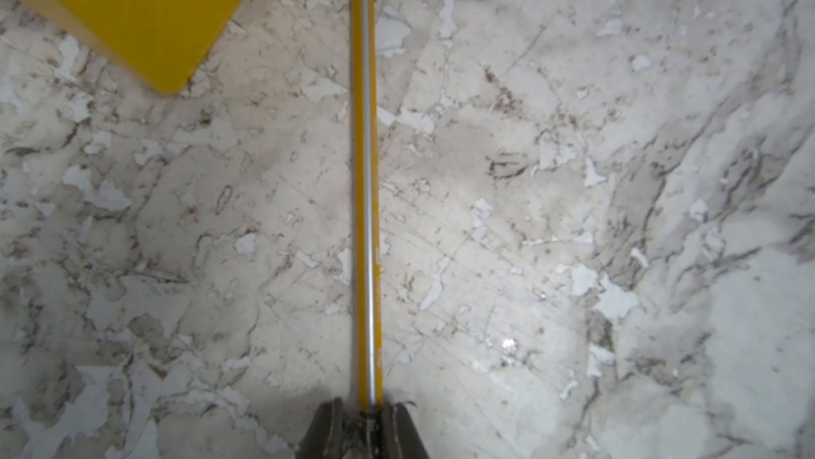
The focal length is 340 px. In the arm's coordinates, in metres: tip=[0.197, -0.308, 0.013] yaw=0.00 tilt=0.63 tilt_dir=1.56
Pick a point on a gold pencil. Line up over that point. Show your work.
Gold pencil: at (366, 185)
Where the gripper would land: (359, 414)
Gap right in the picture ≈ 0.002 m
Gap up in the picture ≈ 0.064 m
Picture right, in the arm's axes = (cos(yaw), sin(yaw)) = (cos(0.00), sin(0.00)) = (1.000, 0.000)
Picture up, in the arm's axes = (-sin(yaw), cos(yaw)) = (0.000, 1.000)
Move = gap right × picture right + gap up × picture up = 0.002 × (1.000, 0.000) + 0.064 × (0.000, 1.000) = (0.002, 0.064) m
New position = tip + move = (0.197, -0.308) + (0.002, 0.064) = (0.199, -0.244) m
Distance to move = √(0.002² + 0.064²) = 0.064 m
Lined up before moving (within 0.02 m)? 0.064 ≥ 0.02, so no
